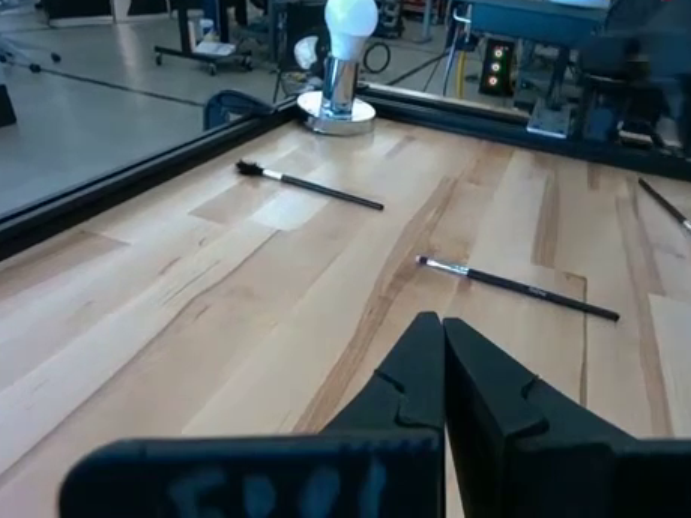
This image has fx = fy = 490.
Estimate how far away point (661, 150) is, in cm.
58.4
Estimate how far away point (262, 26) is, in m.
4.09
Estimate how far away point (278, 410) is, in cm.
23.2
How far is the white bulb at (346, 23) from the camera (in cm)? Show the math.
Actual size ≈ 5.5 cm
Edge pixels: (326, 23), (376, 23)
Apparent size = 376 − 326 = 50 px
Depth = focal length × actual size ÷ apparent size = 490 × 5.5 ÷ 50 = 53.9 cm
